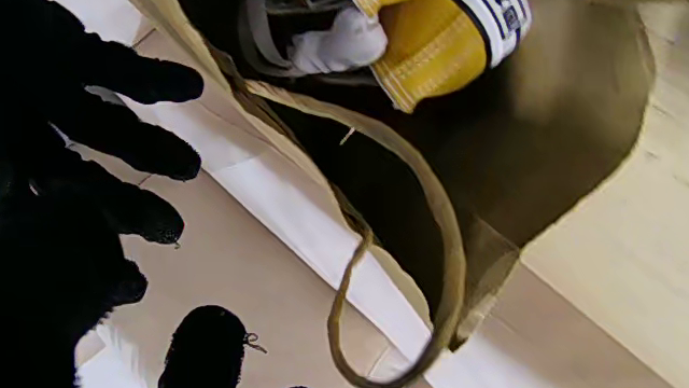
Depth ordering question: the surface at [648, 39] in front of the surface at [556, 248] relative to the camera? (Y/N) Y
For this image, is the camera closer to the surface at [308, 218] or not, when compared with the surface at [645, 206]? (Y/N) N
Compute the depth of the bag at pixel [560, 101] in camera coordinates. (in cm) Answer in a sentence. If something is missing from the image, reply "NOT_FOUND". The camera is 28.5 cm from the bag at pixel [560, 101].
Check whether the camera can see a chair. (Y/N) N
